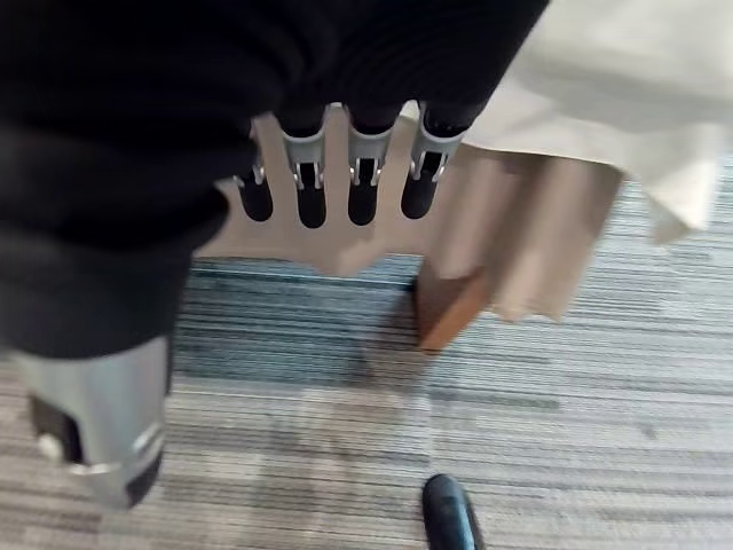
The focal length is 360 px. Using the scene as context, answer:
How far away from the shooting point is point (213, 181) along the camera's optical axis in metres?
0.060

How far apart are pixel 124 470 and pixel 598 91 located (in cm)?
22.9

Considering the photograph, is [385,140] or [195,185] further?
[385,140]

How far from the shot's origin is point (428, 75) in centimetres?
7.1

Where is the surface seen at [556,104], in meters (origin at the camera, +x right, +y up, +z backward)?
(0.095, 0.092, -0.173)

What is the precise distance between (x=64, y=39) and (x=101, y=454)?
0.078 metres

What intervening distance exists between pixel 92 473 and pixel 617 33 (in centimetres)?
23.7

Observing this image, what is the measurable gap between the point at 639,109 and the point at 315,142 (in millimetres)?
154

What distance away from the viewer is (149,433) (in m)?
0.084

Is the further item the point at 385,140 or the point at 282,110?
the point at 385,140

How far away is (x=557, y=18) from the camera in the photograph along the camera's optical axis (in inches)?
5.98

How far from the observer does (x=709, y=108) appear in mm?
158

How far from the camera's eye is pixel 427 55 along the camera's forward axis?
66 mm

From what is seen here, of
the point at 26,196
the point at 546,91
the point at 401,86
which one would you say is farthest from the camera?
the point at 546,91

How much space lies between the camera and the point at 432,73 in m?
0.071

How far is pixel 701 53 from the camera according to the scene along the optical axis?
5.67 inches

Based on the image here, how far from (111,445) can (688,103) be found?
248 millimetres

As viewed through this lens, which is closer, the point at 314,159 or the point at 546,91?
the point at 314,159

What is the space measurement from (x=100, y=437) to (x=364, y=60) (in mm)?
92

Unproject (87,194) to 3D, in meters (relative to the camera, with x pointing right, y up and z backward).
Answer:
(-0.037, 0.014, -0.050)

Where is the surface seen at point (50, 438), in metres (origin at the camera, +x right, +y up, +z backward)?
(-0.066, -0.031, -0.077)

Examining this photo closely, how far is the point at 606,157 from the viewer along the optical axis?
7.06 inches

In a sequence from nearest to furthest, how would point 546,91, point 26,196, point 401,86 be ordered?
point 26,196
point 401,86
point 546,91
